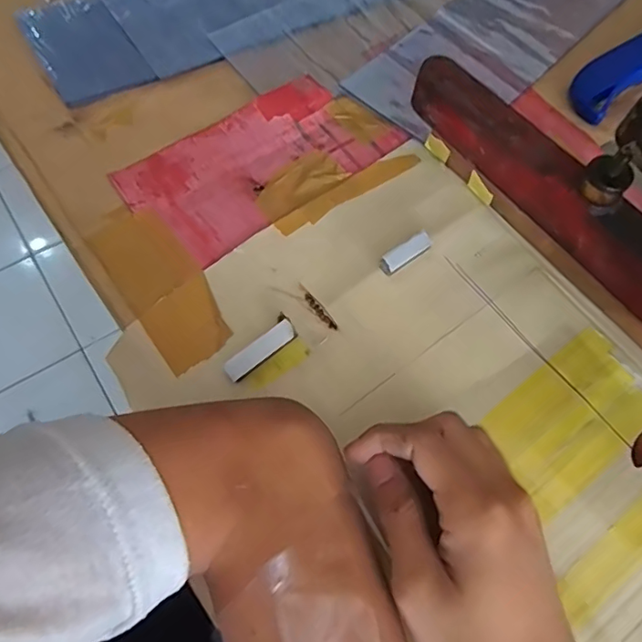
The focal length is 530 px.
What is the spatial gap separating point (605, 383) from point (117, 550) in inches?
10.74

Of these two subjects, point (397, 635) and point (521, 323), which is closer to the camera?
point (397, 635)

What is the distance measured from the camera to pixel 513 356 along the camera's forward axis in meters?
0.32

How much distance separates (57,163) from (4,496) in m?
0.26

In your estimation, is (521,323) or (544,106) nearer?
(521,323)

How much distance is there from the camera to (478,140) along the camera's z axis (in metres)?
0.31

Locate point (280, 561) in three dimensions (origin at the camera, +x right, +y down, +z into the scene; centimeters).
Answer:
(-1.5, 9.2, 20.3)

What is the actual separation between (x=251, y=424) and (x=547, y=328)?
197 millimetres

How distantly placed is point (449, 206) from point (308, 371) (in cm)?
14.8

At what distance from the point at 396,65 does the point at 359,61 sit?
2.8 centimetres

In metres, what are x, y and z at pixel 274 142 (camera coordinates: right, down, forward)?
(-0.033, -0.124, 0.371)

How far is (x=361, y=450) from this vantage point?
25.7cm

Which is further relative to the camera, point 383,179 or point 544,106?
point 544,106

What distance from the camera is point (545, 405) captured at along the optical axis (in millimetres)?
306

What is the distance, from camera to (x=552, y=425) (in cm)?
30.1

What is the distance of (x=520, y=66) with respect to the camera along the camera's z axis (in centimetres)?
41.4

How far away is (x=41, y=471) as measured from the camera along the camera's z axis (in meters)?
0.18

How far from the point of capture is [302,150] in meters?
0.37

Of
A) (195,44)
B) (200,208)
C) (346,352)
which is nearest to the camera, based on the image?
(346,352)

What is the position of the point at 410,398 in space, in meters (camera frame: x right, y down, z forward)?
(0.051, 0.044, 0.302)

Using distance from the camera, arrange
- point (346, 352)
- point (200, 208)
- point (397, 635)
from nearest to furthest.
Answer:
point (397, 635), point (346, 352), point (200, 208)

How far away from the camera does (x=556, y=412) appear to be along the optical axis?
11.96 inches

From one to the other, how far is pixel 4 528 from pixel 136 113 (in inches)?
11.67
